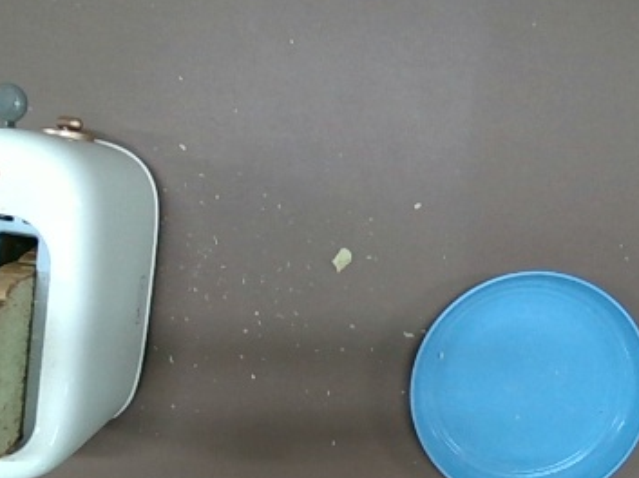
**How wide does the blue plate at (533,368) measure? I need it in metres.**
0.198 metres

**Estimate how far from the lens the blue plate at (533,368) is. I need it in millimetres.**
588 millimetres

